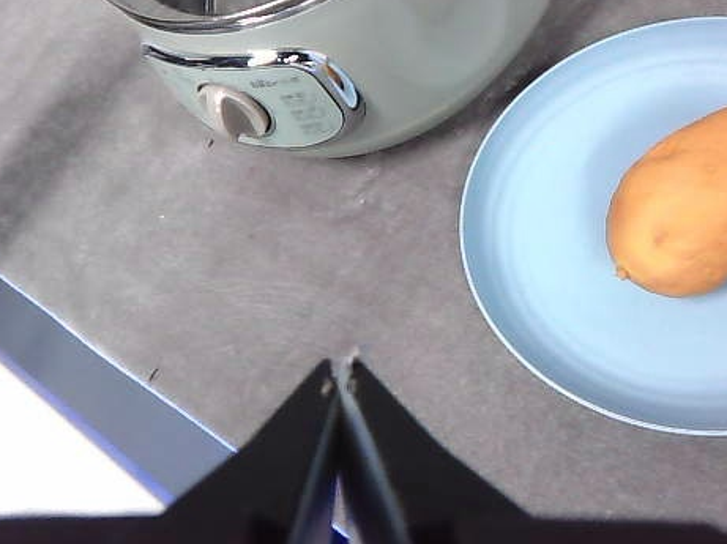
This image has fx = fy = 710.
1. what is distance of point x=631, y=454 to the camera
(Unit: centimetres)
31.6 centimetres
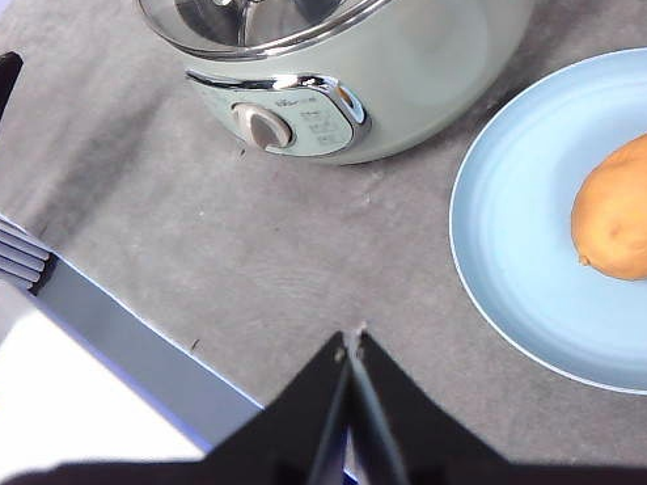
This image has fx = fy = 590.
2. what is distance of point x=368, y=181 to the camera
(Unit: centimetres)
41.9 centimetres
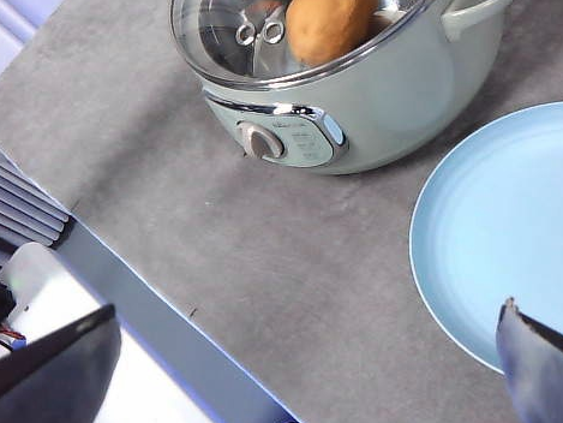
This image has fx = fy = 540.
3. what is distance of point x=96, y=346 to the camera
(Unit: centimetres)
11.7 centimetres
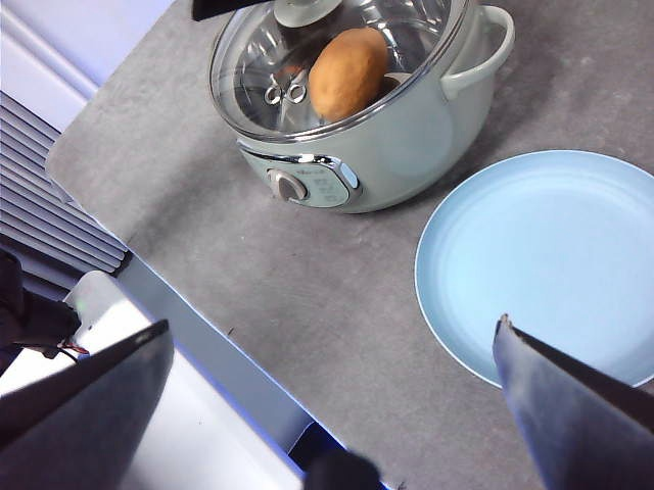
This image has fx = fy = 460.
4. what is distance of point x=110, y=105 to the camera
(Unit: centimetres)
75.8 centimetres
